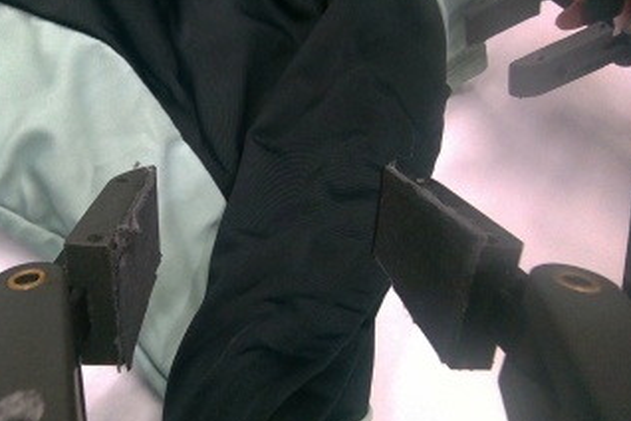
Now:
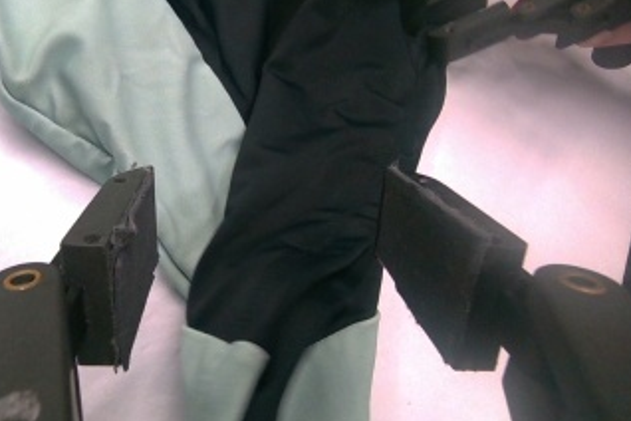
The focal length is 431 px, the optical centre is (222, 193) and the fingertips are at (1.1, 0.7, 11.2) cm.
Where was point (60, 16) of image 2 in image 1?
[30, 107]
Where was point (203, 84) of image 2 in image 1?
[182, 166]
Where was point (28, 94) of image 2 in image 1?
out of view
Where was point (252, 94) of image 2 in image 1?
[234, 167]
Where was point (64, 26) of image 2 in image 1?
[34, 119]
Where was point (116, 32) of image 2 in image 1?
[89, 120]
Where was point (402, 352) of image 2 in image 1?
out of view
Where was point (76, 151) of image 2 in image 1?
[49, 248]
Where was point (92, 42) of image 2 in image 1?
[64, 135]
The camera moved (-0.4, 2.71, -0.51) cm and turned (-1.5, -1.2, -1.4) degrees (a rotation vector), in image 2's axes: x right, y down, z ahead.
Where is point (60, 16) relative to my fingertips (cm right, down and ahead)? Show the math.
Match in image 1: (30, 107)
Lens distortion: small
With the camera's turn undone = (30, 107) rotated by (1.5, 1.2, 1.4) degrees = (42, 91)
Shift in y = 91 - 16 = 75 px
Pixels from centre = 91 - 193 = -102 px
Depth = (focal length * move down - pixels from centre * move ahead) / shift = (431 * 2.71 - (-102) * (-0.51)) / 75 = (1168.01 - 52.02) / 75 = 1115.99 / 75 = 14.9 cm
Right of the camera = (x - centre x) * depth / focal length = (60 - 222) * 14.9 / 431 = -5.6 cm
Down from the camera = (y - centre y) * depth / focal length = (16 - 193) * 14.9 / 431 = -6.1 cm
From the fingertips = (right, down, depth) - fingertips = (-5.6, -6.1, 14.9) - (1.1, 0.7, 11.2) = (-6.7, -6.8, 3.7) cm
Between the fingers? no
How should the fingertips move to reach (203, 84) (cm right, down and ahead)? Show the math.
Match in image 1: (182, 166)
Lens distortion: small
With the camera's turn undone = (182, 166) rotated by (1.5, 1.2, 1.4) degrees = (192, 154)
Shift in y = 154 - 84 = 70 px
Pixels from centre = 154 - 193 = -39 px
Depth = (focal length * move down - pixels from centre * move ahead) / shift = (431 * 2.71 - (-39) * (-0.51)) / 70 = (1168.01 - 19.89) / 70 = 1148.12 / 70 = 16.4 cm
Right of the camera = (x - centre x) * depth / focal length = (203 - 222) * 16.4 / 431 = -0.7 cm
Down from the camera = (y - centre y) * depth / focal length = (84 - 193) * 16.4 / 431 = -4.1 cm
From the fingertips = (right, down, depth) - fingertips = (-0.7, -4.1, 16.4) - (1.1, 0.7, 11.2) = (-1.8, -4.8, 5.2) cm
Between the fingers? no
